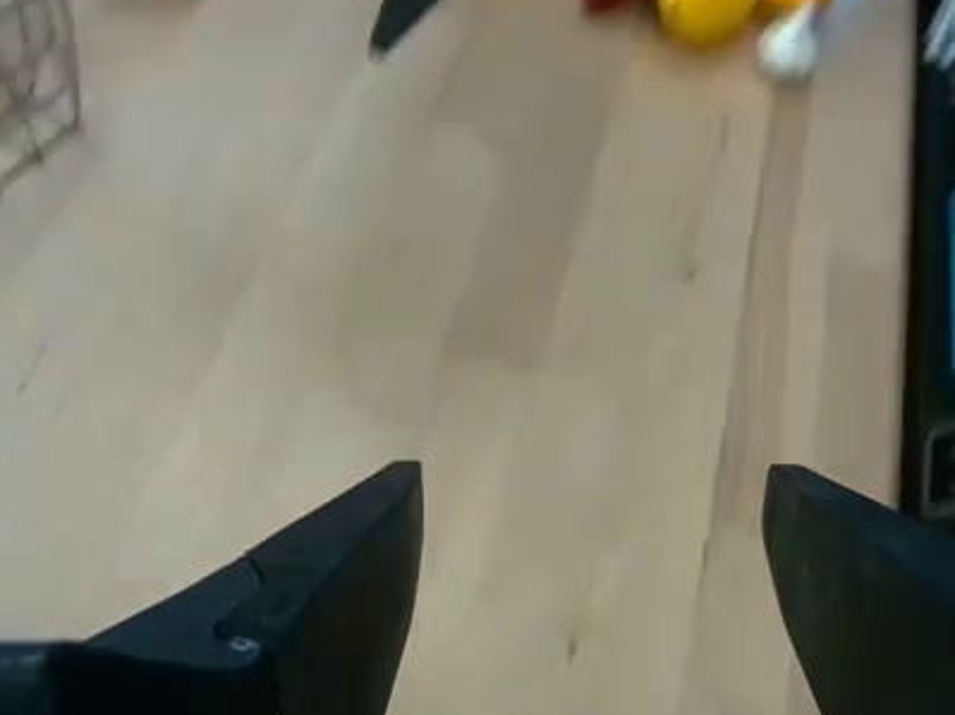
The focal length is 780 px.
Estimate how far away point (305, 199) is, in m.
0.38
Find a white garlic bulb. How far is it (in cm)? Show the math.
Pixel: (786, 46)
Opposite edges: (788, 15), (788, 80)
Apparent size = 80 - 15 = 65 px
True size: about 3.7 cm
Depth = focal length * true size / apparent size = 780 * 3.7 / 65 = 44.4 cm
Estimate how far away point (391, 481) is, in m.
0.10
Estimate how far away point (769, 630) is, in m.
0.34
